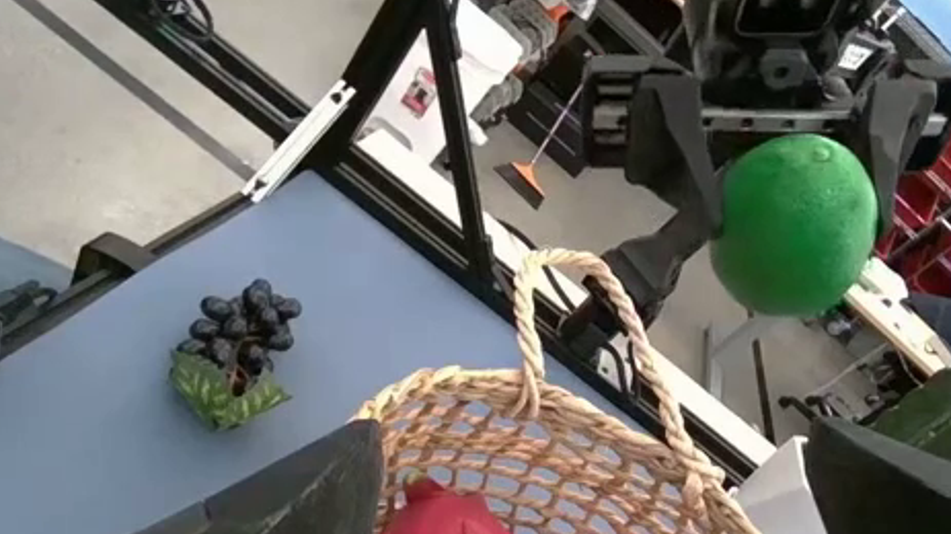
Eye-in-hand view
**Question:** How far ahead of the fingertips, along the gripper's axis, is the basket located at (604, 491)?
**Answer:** 26.7cm

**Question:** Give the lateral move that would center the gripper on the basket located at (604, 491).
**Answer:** right: 3.8cm

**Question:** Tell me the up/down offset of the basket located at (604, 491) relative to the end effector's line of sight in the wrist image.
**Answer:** down: 19.2cm

